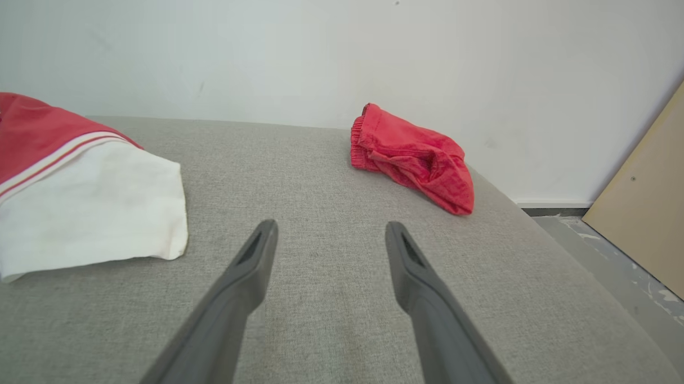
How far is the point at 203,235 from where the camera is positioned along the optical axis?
0.20 metres

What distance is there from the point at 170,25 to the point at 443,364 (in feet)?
2.14

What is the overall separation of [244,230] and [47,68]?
0.61 meters

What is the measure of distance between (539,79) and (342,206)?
719 millimetres

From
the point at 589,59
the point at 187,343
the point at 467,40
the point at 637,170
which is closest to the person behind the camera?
the point at 187,343

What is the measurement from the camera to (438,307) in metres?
0.07

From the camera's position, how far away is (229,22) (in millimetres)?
519

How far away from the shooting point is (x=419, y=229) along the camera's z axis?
0.26 metres

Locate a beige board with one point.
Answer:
(652,213)

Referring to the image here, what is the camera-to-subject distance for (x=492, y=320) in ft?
0.64

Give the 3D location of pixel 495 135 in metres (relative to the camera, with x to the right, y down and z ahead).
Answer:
(0.414, -0.154, 0.758)

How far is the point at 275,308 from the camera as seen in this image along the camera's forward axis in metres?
0.17

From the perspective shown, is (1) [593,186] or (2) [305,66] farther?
(1) [593,186]

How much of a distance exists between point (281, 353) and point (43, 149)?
0.22m

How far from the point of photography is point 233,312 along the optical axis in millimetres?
70

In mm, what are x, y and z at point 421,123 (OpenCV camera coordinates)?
(196, -171, 699)

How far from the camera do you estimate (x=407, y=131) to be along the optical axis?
35.8 cm

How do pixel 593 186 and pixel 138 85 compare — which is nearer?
pixel 138 85
